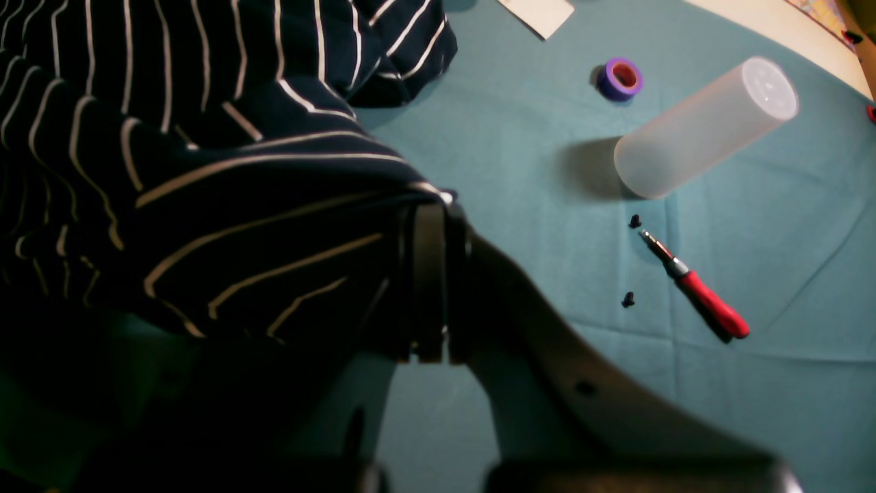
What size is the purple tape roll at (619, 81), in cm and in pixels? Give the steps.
True size ~ 4.8 cm
Edges: (604, 66), (633, 95)
Size in pixels = sqrt((633 - 604)**2 + (95 - 66)**2) = 41 px
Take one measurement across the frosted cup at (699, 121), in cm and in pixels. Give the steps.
True size ~ 6.6 cm
Edges: (686, 99), (723, 159)
Size in pixels = sqrt((723 - 686)**2 + (159 - 99)**2) = 70 px
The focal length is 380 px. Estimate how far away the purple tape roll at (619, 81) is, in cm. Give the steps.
Depth = focal length * true size / size in pixels = 380 * 4.8 / 41 = 44.5 cm
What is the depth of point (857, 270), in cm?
49.5
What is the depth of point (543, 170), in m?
0.39
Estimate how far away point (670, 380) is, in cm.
35.8
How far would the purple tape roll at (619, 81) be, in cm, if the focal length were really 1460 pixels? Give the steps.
Depth = focal length * true size / size in pixels = 1460 * 4.8 / 41 = 170.9 cm
